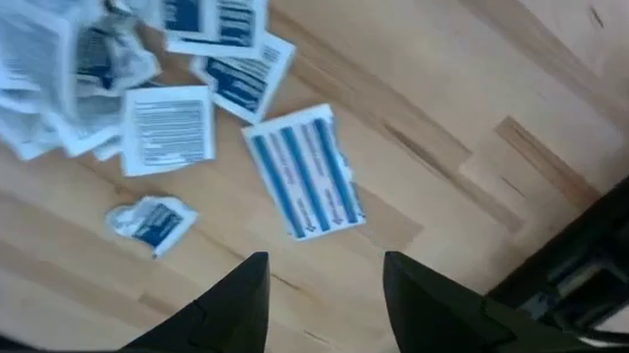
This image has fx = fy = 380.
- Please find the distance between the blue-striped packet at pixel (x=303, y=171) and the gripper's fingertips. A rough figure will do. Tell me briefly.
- From the end effector fingertips to the blue-striped packet at pixel (x=303, y=171) it is 0.14 m.
